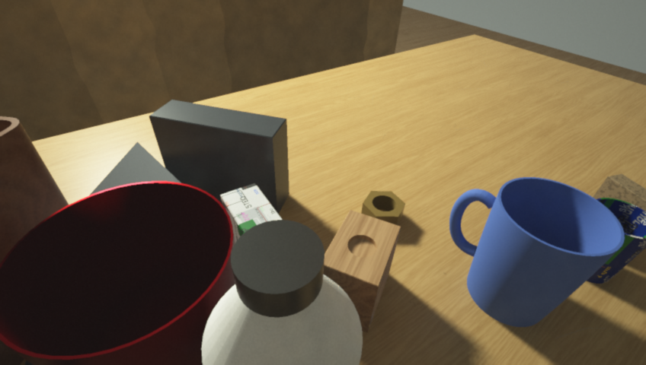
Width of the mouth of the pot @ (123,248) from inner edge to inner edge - 119 millimetres
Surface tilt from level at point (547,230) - 86 degrees
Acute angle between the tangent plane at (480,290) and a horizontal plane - 85 degrees
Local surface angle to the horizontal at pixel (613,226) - 88 degrees
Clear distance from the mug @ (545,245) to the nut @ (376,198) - 49 millimetres
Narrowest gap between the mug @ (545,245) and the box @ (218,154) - 163 millimetres
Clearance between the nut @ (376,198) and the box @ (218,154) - 84 millimetres
